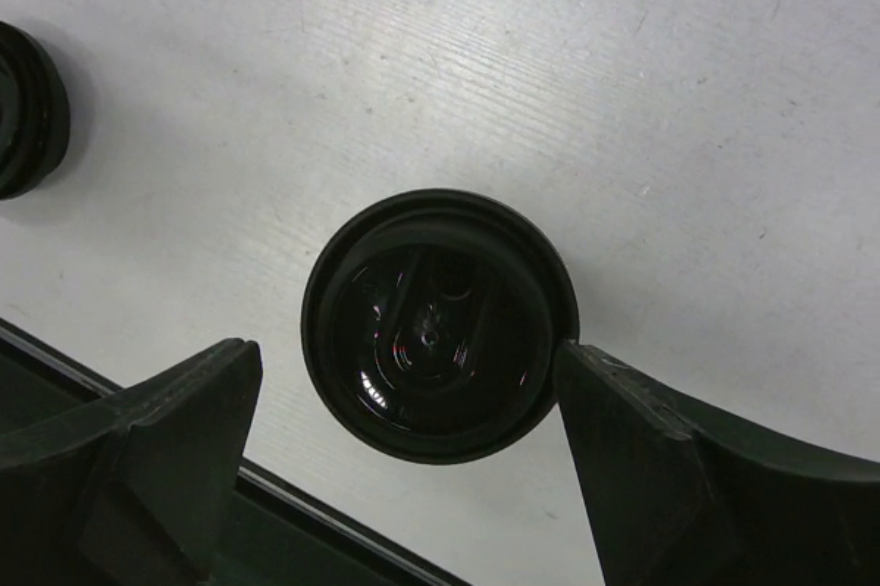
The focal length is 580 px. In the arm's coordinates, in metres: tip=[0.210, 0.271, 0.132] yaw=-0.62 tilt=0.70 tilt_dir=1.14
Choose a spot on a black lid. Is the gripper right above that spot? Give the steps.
Black lid: at (441, 304)
Where the gripper would land: (409, 299)
Error right in the picture ≈ 0.010 m
Error up in the picture ≈ -0.003 m
Picture right, in the arm's axes = (cos(yaw), sin(yaw)) = (cos(-0.62), sin(-0.62)) = (0.814, -0.581)
Picture up, in the arm's axes = (-sin(yaw), cos(yaw)) = (0.581, 0.814)
Move = error right × picture right + error up × picture up = 0.010 × (0.814, -0.581) + (-0.003) × (0.581, 0.814) = (0.006, -0.008) m
Goal = tip + move = (0.210, 0.271) + (0.006, -0.008) = (0.216, 0.263) m
Distance to move = √(0.006² + (-0.008)²) = 0.010 m
Lined up (within 0.02 m)? 0.010 < 0.02, so yes
